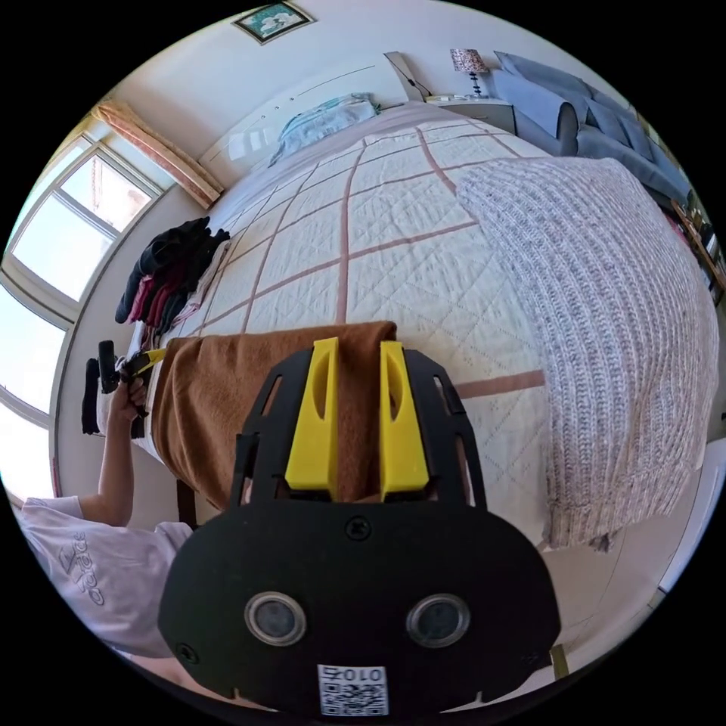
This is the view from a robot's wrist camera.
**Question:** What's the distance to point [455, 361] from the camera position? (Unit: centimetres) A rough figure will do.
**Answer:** 14 centimeters

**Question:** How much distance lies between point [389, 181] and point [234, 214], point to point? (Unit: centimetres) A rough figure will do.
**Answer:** 76 centimeters

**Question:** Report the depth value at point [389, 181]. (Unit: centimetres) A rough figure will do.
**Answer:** 26 centimeters

